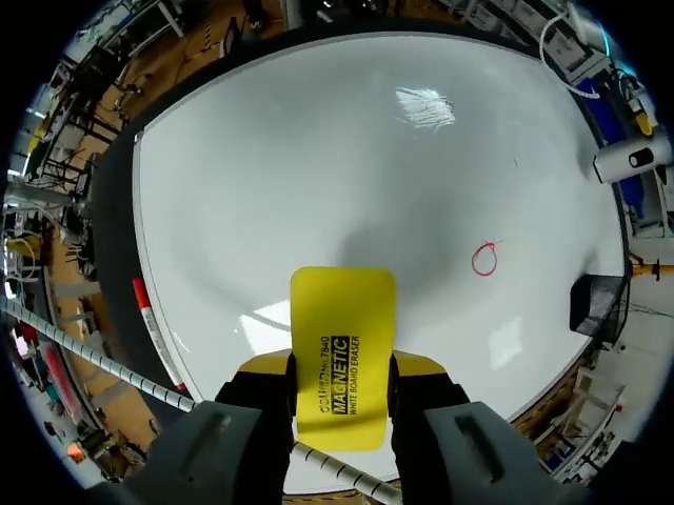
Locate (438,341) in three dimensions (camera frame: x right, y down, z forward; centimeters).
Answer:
(9.0, 7.9, 18.4)

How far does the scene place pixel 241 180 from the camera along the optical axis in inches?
7.17

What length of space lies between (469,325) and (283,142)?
25.0 centimetres

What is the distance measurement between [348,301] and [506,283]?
0.192 meters

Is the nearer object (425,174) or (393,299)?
(393,299)

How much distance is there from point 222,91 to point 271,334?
281 millimetres

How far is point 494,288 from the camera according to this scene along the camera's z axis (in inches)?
7.29

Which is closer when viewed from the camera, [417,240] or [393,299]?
[393,299]

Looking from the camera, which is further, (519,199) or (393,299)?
(519,199)

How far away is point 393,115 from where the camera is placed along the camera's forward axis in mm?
185

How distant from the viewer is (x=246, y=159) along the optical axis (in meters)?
0.182

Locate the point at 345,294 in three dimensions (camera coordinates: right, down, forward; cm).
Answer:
(0.2, 1.6, 9.5)

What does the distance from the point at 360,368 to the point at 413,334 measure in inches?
4.34

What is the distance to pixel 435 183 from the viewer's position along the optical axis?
0.185 meters

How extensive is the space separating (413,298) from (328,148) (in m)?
0.153

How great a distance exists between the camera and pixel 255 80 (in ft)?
0.599

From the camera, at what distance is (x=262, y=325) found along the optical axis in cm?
18.2

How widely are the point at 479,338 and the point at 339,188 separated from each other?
201mm

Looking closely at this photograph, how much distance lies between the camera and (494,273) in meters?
0.185

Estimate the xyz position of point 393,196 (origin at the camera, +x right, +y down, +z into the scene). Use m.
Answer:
(0.044, -0.053, 0.184)

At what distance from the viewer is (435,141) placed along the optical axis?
0.185m
